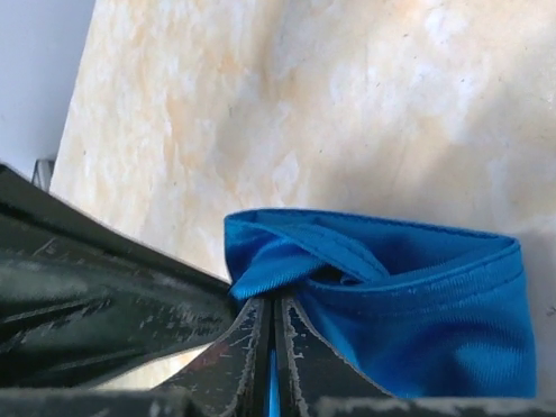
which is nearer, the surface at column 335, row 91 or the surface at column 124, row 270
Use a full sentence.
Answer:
Weighing the surface at column 335, row 91 against the surface at column 124, row 270 for camera distance, the nearer is the surface at column 124, row 270.
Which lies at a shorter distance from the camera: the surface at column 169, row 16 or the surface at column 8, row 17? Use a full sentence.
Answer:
Looking at the surface at column 169, row 16 and the surface at column 8, row 17, what sits nearer the lens is the surface at column 169, row 16.
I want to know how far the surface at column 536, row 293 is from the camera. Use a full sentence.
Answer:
From where the picture was taken, the surface at column 536, row 293 is about 11.1 centimeters away.
